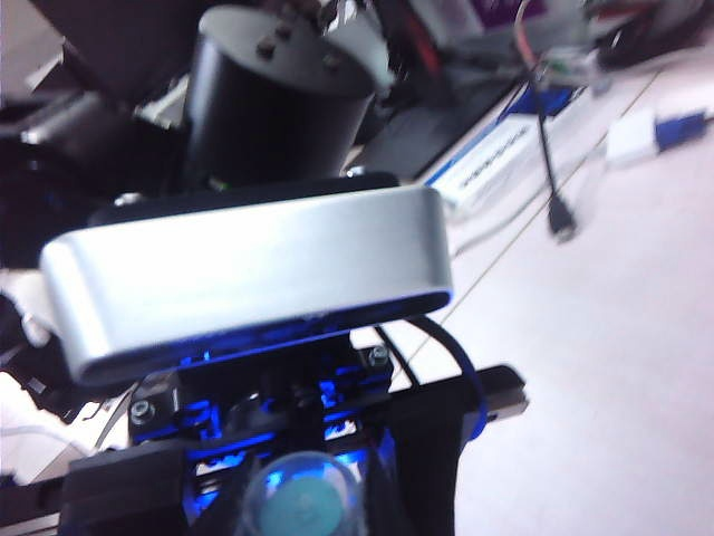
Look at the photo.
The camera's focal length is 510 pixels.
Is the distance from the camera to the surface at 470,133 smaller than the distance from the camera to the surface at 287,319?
No
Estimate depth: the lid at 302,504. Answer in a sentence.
The lid at 302,504 sits about 7.9 centimeters away.
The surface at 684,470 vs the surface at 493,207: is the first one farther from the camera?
No
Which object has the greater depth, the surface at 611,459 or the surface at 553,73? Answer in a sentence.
The more distant is the surface at 553,73.
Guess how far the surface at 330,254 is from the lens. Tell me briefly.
Looks like 9.9 centimeters.
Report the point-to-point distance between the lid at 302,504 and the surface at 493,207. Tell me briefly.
Somewhere around 44.1 centimeters.
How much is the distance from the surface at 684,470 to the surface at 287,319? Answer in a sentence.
That's roughly 25.2 centimeters.
